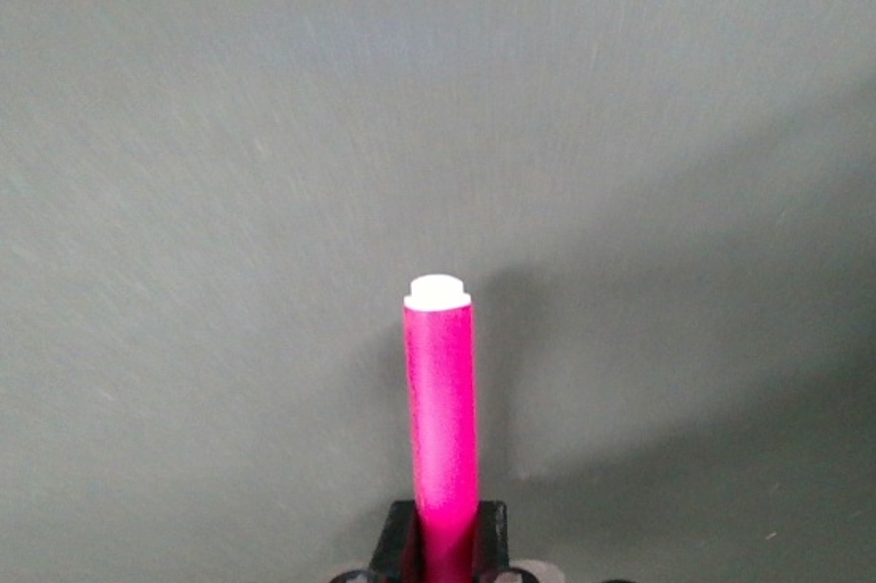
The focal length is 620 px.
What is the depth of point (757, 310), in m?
0.177
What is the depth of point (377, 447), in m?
0.179
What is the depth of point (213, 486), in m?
0.180
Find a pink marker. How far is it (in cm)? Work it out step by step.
Pixel: (439, 420)
Endpoints: (415, 491), (477, 489)
Size in the image = sqrt((477 - 415)**2 + (491 - 489)**2) = 62 px
True size ~ 1.4 cm
Distance = focal length * true size / size in the image = 620 * 1.4 / 62 = 14.0 cm
